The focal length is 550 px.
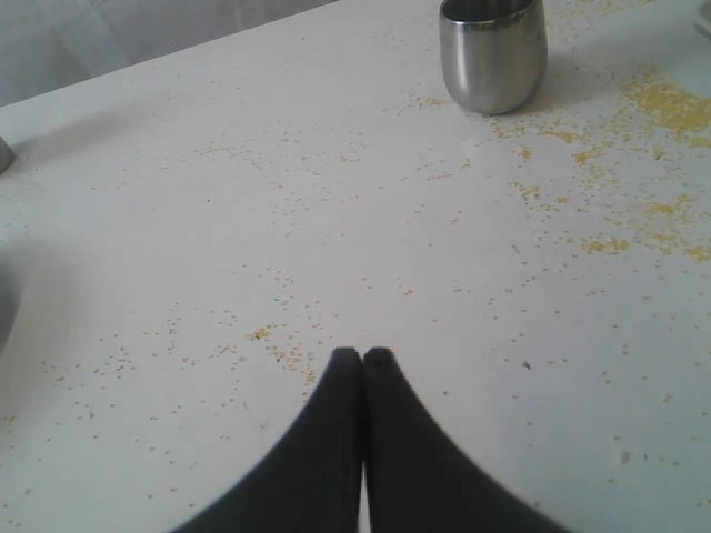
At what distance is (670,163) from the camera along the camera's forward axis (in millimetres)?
327

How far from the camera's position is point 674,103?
14.37 inches

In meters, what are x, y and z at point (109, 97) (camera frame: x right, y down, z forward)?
(-0.277, -0.164, 0.626)

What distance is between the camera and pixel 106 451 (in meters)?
0.27

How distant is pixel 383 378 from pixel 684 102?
358mm

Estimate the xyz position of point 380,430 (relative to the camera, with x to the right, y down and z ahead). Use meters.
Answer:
(0.004, 0.029, 0.084)

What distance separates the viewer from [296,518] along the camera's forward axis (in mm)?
61

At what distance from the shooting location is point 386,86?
0.48 metres

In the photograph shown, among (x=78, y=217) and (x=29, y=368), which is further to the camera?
(x=78, y=217)

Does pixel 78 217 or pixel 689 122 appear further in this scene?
pixel 78 217

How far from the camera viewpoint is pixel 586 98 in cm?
39.4

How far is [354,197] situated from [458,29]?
0.13 metres

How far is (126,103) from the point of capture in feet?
1.97

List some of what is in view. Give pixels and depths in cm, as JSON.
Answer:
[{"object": "cup", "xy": [493, 53], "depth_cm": 36.2}]

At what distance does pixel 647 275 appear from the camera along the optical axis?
0.27 m

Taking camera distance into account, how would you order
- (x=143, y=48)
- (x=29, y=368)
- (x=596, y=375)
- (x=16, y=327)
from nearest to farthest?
(x=596, y=375), (x=29, y=368), (x=16, y=327), (x=143, y=48)

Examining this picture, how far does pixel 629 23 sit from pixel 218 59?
1.380 ft

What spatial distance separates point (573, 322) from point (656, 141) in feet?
0.50
